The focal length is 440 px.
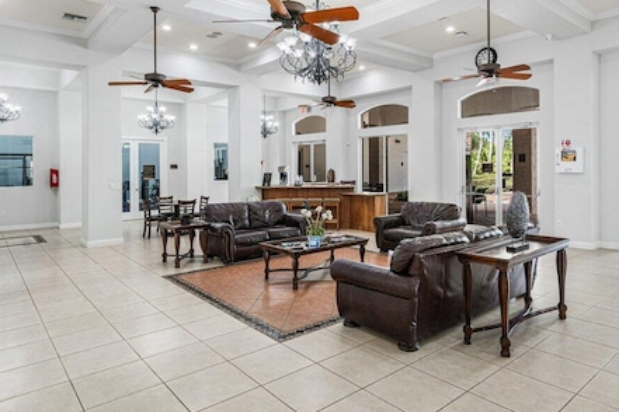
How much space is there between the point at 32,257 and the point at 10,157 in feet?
14.9

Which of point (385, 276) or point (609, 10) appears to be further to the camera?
point (609, 10)

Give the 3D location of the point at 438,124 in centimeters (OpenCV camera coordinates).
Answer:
(286, -183, 951)

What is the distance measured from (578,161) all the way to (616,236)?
137 centimetres

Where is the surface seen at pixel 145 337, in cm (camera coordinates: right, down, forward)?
(-139, 110, 392)

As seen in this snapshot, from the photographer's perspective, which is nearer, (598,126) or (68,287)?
(68,287)

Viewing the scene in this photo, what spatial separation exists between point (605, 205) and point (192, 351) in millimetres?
6970

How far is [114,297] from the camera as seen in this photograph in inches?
200

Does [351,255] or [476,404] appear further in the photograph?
[351,255]

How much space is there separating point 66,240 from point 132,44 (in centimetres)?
422

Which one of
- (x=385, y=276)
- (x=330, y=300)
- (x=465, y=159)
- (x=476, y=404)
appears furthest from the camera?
(x=465, y=159)

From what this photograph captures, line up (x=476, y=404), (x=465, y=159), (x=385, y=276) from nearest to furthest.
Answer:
(x=476, y=404)
(x=385, y=276)
(x=465, y=159)

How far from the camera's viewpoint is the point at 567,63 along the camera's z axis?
7.09m

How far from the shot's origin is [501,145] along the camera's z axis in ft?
28.3

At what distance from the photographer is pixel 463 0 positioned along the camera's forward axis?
540 centimetres

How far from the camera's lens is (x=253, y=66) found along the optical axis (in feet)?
30.1

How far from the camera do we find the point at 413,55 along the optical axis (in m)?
8.70

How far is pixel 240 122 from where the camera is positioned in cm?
972

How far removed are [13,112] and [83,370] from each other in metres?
8.89

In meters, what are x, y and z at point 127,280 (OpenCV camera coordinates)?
(-2.30, 0.93, 5.79)

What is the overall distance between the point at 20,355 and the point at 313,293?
8.84 feet

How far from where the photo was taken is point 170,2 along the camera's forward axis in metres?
5.48

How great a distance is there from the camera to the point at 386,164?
11501 mm
